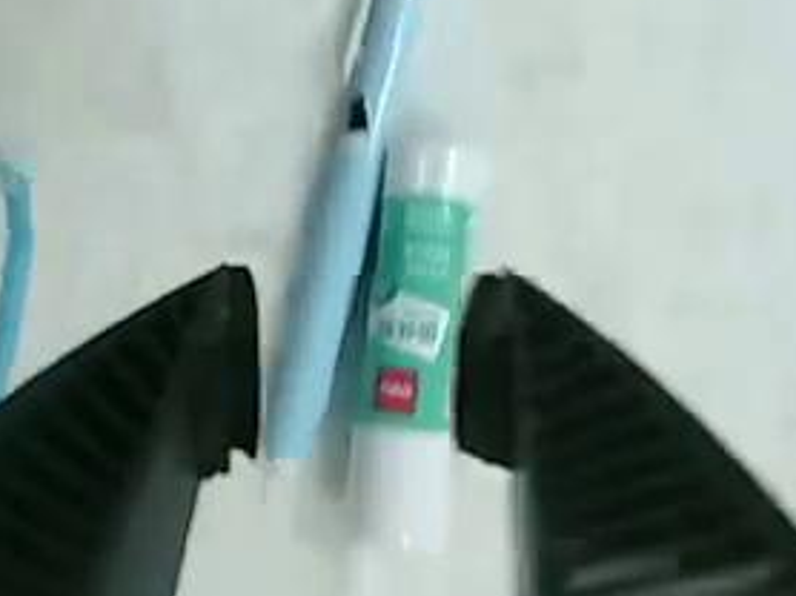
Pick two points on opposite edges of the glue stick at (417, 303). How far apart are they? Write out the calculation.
Real size: about 8.8 cm
Endpoints: (393, 549), (434, 138)
Size in pixels = sqrt((434 - 393)^2 + (549 - 138)^2) = 413 px
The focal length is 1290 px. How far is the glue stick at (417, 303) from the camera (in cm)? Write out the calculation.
Depth = focal length * real size / size in pixels = 1290 * 8.8 / 413 = 27.5 cm
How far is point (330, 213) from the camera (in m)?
0.281
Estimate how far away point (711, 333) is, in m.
0.282
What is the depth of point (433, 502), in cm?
27.3
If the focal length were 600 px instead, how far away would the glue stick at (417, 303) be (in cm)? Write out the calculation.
Depth = focal length * real size / size in pixels = 600 * 8.8 / 413 = 12.8 cm
